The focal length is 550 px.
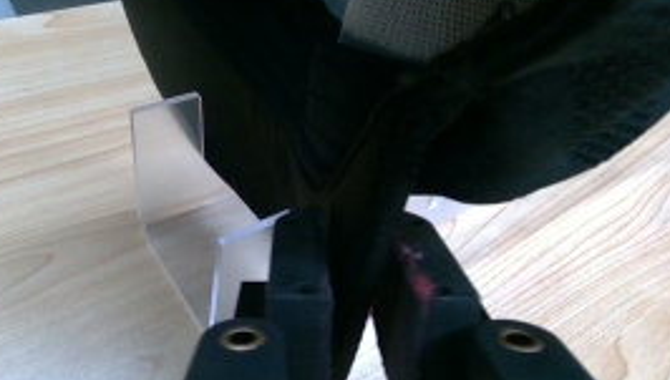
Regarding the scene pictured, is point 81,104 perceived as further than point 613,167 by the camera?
No

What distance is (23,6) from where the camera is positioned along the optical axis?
4.394 feet

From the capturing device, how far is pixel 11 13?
128.5cm

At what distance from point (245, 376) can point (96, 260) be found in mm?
184

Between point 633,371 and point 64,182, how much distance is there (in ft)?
0.894

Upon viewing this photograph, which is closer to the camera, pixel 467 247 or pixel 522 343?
pixel 522 343

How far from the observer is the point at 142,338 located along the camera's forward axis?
204 mm

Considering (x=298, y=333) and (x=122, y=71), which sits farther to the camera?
(x=122, y=71)

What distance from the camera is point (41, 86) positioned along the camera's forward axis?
0.284 m

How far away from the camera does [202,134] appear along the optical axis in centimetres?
21.6

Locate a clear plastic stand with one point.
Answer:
(177, 192)

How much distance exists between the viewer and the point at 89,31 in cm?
32.5

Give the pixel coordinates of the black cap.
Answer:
(517, 111)

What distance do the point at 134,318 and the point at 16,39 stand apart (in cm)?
19.7

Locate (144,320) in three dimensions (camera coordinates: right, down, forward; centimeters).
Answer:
(-7.5, 5.2, 20.9)

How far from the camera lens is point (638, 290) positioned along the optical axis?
0.283 m

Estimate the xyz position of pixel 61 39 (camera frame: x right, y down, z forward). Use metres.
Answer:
(-0.160, -0.089, 0.314)

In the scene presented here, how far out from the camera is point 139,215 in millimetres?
242
